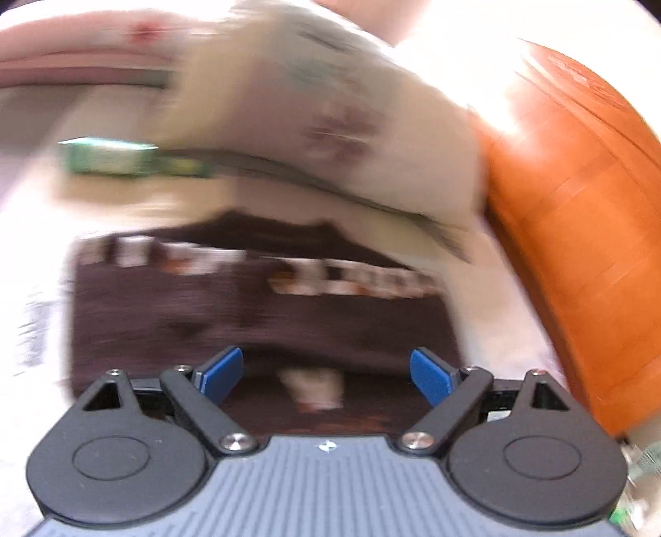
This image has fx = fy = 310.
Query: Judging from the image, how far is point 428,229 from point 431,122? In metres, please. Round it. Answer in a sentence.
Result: The estimated distance from point 431,122 to point 428,229 is 0.21 m.
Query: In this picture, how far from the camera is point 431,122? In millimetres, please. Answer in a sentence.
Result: Point 431,122 appears at a camera distance of 451 mm.
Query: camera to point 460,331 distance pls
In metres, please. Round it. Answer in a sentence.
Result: Looking through the camera, point 460,331 is about 0.46 m away.
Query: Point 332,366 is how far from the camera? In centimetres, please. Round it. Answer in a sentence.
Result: Along the camera's viewing axis, point 332,366 is 31 cm out.
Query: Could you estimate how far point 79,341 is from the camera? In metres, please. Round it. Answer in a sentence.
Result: From the viewpoint of this photo, point 79,341 is 0.19 m away.
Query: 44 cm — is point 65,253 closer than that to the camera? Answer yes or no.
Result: Yes
